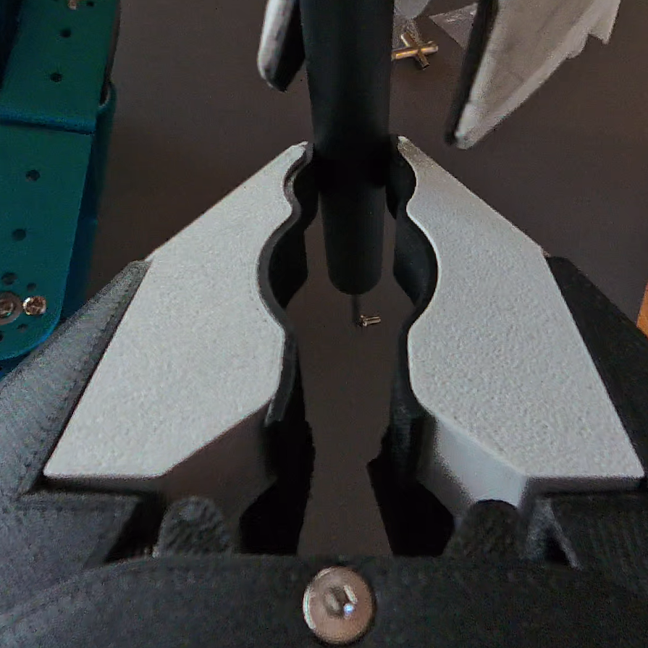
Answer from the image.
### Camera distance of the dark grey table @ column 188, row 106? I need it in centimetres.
Estimated at 27.4 centimetres.

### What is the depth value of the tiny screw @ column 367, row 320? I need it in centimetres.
About 24.2 centimetres from the camera.

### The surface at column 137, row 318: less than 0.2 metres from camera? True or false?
true

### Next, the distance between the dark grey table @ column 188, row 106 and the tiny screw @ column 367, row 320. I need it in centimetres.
Roughly 13.8 centimetres.

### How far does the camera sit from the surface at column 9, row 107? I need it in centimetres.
Maybe 15.4 centimetres.

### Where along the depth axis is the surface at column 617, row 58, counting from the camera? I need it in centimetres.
The camera is 41.1 centimetres from the surface at column 617, row 58.

